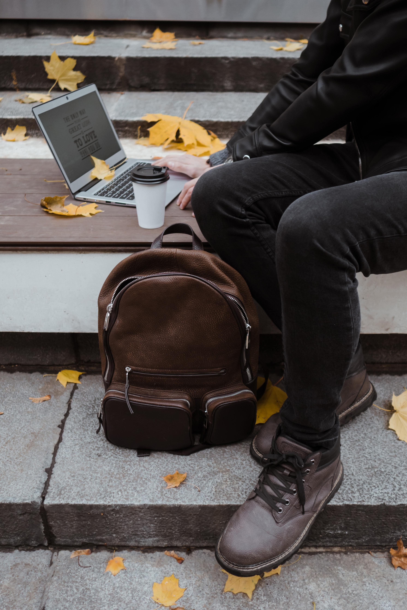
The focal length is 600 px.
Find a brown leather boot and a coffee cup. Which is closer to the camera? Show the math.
Brown leather boot: at (280, 507), depth ≈ 94.4 cm
Coffee cup: at (150, 194), depth ≈ 110.0 cm
Compare the depths: 94.4 < 110.0
Closer: brown leather boot
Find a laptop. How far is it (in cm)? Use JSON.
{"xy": [97, 140], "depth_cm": 134.8}
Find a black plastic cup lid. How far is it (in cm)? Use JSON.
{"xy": [149, 174], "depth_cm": 107.1}
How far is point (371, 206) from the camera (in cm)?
86.5
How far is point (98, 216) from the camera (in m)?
1.196
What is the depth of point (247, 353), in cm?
102.7
